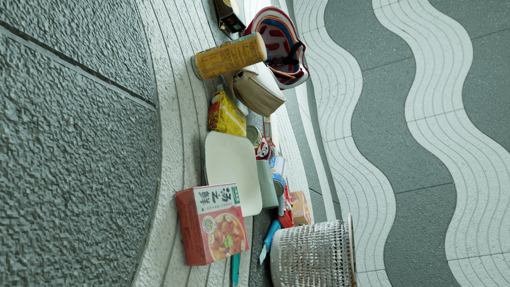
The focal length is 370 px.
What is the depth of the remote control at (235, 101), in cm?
89.5
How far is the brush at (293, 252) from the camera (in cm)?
102.7
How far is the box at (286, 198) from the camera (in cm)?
104.1
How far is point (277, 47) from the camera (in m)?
1.017
